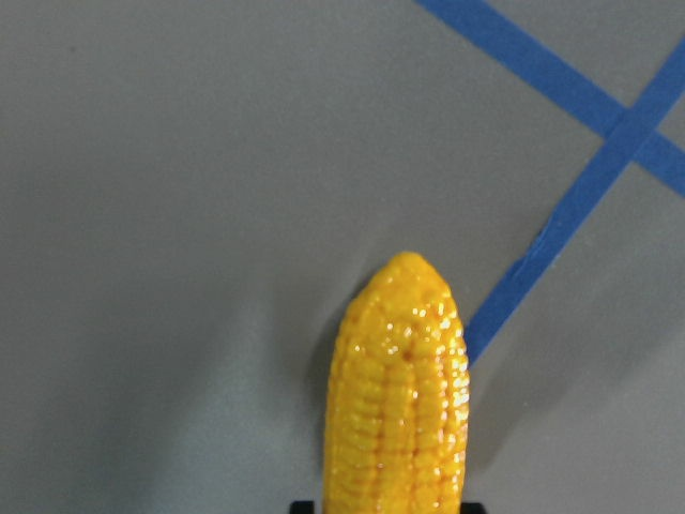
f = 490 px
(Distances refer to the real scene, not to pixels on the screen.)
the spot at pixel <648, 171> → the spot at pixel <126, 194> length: 150 mm
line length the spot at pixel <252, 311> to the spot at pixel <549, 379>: 97 mm
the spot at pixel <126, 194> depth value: 142 mm
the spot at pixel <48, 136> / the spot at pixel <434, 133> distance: 108 mm
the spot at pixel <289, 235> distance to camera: 146 mm
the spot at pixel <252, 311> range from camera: 152 mm
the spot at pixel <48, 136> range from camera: 138 mm
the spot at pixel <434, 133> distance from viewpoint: 139 mm
